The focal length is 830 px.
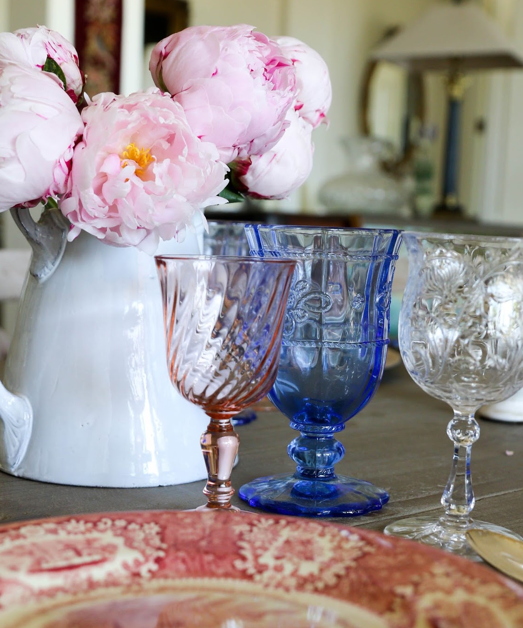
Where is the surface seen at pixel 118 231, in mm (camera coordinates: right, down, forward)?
(-88, -51, 512)

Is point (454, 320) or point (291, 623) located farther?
point (454, 320)

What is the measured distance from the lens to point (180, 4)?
3.83m

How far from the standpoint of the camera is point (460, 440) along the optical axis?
0.55m

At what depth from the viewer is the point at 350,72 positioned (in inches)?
179

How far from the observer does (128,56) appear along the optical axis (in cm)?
285

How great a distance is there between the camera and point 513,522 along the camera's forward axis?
575 mm

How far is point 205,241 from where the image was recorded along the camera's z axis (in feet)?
2.82

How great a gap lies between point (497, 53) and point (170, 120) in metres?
3.12

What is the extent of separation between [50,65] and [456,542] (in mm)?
402

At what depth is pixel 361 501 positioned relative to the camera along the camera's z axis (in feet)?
1.93

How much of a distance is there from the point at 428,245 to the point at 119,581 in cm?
29

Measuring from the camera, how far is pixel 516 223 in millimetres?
3857

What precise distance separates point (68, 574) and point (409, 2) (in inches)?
197

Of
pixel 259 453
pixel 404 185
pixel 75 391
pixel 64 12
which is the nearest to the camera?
pixel 75 391

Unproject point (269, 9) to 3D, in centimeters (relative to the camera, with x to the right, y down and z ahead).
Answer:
(4, -154, 416)

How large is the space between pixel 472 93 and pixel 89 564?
521cm

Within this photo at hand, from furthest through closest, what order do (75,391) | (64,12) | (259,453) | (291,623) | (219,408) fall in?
(64,12)
(259,453)
(75,391)
(219,408)
(291,623)

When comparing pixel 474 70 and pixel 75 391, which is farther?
pixel 474 70

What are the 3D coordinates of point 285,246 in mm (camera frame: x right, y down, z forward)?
(17, -48, 585)

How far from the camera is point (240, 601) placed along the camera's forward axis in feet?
1.22

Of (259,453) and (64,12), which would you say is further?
(64,12)

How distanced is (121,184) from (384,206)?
3.13 metres
